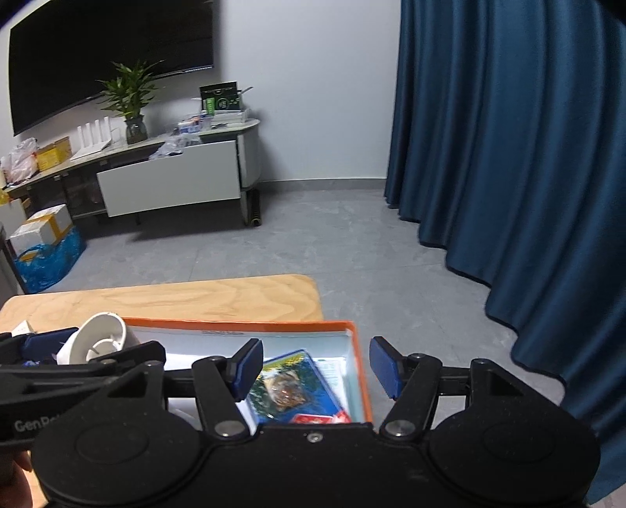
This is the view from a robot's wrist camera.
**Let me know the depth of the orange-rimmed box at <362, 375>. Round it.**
The camera is separated from the orange-rimmed box at <362, 375> by 19cm.

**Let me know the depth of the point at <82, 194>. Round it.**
The camera is separated from the point at <82, 194> by 98cm.

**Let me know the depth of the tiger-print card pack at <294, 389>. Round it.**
The camera is separated from the tiger-print card pack at <294, 389> by 18cm.

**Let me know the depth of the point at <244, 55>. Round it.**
The camera is separated from the point at <244, 55> by 100cm.

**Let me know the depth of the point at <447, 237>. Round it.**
The camera is separated from the point at <447, 237> by 101cm.

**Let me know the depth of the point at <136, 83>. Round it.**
The camera is separated from the point at <136, 83> by 81cm.

